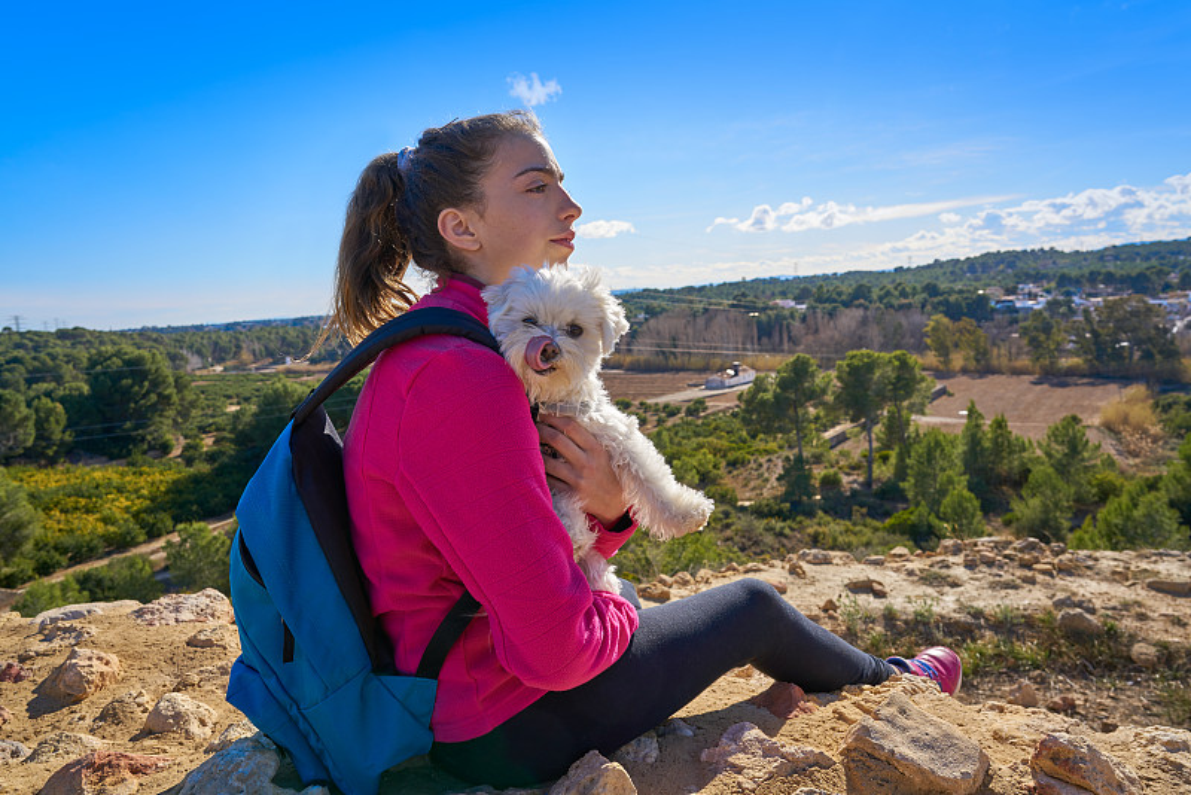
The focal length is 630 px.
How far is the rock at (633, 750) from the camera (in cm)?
202.5
